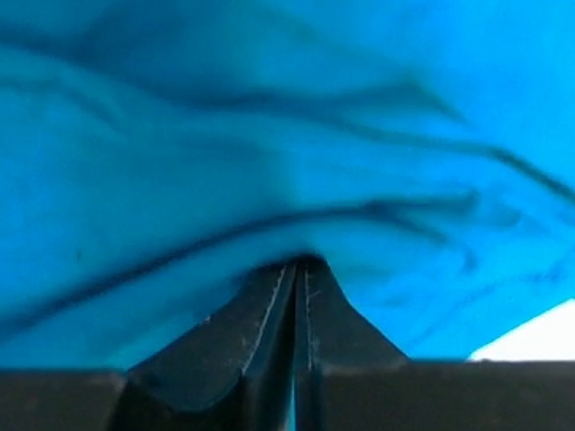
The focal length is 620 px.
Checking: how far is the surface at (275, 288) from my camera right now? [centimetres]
around 11.3 centimetres

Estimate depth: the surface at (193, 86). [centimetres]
around 12.1 centimetres

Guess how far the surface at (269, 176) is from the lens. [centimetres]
around 13.1 centimetres

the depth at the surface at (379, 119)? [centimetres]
around 13.0 centimetres

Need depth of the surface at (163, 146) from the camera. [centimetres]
around 12.5 centimetres

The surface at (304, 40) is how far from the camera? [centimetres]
around 11.8 centimetres

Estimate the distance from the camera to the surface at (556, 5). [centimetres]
around 12.0 centimetres

